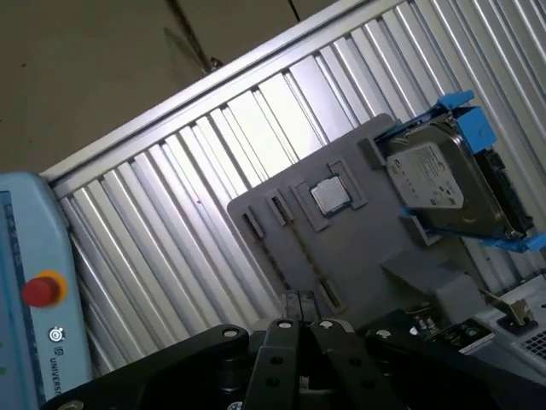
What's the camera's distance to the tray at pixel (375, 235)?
14.6 in
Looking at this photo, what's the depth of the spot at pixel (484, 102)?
14.7 in
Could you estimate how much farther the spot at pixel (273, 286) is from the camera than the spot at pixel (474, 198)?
5.3 in
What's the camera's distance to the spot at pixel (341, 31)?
14.5 in
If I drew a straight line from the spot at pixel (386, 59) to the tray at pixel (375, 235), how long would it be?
7.7 in
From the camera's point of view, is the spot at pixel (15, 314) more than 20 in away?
no
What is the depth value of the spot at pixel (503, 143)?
14.8 in
